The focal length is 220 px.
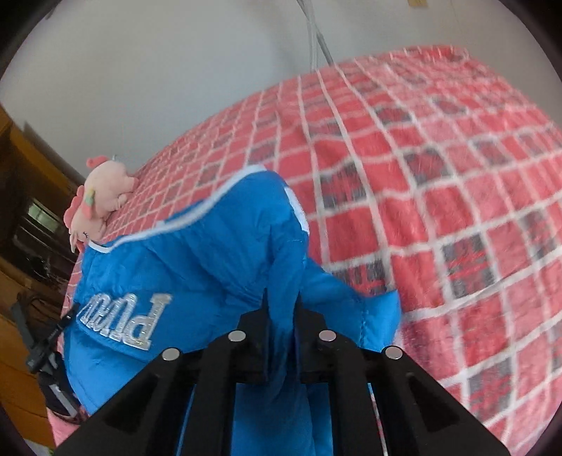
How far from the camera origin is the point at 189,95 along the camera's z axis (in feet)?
2.513

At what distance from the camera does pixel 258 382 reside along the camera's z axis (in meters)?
0.065

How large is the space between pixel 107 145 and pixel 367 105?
4.816 feet

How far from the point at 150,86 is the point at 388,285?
1156mm

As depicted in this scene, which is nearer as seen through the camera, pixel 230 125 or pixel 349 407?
pixel 349 407

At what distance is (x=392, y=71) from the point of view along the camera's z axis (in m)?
0.268

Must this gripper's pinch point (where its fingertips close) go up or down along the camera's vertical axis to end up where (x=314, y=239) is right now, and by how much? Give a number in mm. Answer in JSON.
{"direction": "up", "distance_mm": 36}

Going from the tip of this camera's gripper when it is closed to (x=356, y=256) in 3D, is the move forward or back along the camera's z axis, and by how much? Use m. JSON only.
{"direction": "forward", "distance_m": 0.027}

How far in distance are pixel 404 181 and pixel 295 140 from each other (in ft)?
0.487

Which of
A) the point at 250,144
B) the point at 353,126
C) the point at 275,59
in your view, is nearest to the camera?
the point at 353,126

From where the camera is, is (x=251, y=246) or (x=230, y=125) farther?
(x=230, y=125)

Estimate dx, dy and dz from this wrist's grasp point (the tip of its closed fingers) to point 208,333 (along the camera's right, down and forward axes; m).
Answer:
(-0.055, 0.034, 0.015)

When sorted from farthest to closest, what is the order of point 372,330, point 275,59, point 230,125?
point 275,59 → point 230,125 → point 372,330

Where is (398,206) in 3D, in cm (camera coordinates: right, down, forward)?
(9.7, -2.8, 15.8)

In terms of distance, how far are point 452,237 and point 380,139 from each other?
0.441 ft

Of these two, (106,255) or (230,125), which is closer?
(106,255)

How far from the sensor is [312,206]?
0.648ft

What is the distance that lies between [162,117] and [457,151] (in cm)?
117.5

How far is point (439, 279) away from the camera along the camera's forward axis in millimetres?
120

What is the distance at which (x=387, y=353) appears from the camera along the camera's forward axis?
0.208ft

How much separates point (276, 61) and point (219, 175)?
2.328 feet

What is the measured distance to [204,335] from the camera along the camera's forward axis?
0.144 metres

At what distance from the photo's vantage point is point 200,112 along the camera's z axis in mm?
851

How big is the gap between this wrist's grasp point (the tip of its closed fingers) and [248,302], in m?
0.031

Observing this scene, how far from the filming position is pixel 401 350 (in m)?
0.063

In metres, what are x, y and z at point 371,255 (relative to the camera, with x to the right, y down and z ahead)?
(0.068, 0.012, 0.152)

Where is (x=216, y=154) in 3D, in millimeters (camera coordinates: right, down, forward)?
(-112, -147, 344)
